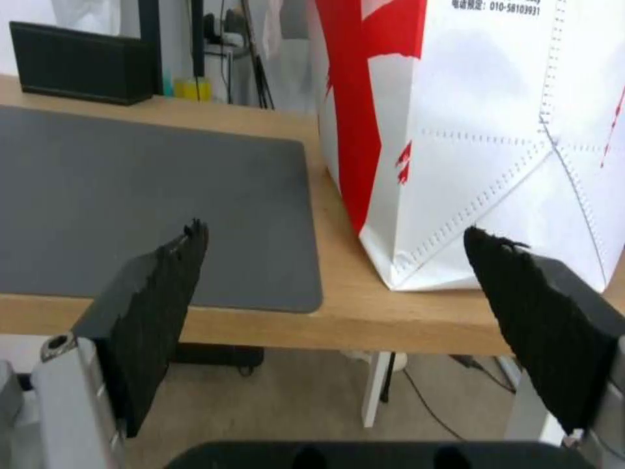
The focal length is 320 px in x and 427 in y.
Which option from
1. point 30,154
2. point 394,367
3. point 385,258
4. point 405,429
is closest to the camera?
point 385,258

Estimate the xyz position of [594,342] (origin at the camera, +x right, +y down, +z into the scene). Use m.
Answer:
(0.069, 0.020, 0.076)

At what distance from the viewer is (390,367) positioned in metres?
1.292

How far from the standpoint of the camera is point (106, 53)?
59.7cm

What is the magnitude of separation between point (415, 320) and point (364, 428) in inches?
41.41

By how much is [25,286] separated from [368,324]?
233 mm

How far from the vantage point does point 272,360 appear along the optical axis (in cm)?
131.1

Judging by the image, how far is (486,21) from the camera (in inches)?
8.07

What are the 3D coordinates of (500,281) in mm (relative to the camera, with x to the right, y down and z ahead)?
(65, 12, 109)

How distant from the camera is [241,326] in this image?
0.694 feet

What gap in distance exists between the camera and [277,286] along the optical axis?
0.779ft

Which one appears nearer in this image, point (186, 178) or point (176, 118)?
point (186, 178)

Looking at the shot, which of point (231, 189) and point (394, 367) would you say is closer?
point (231, 189)

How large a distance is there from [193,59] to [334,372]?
3.679ft

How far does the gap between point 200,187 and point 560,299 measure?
0.345 meters

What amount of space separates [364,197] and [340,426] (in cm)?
103.1

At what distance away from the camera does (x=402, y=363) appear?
137.4cm

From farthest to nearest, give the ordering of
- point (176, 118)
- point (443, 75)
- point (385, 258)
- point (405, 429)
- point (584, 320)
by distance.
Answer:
point (405, 429), point (176, 118), point (385, 258), point (443, 75), point (584, 320)

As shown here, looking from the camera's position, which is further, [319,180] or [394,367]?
[394,367]

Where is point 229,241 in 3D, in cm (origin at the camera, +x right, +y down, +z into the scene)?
(-7.5, 0.5, 28.2)

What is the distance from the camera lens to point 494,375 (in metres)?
1.459

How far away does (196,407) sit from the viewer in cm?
110.4

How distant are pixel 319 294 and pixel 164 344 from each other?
14.9 cm
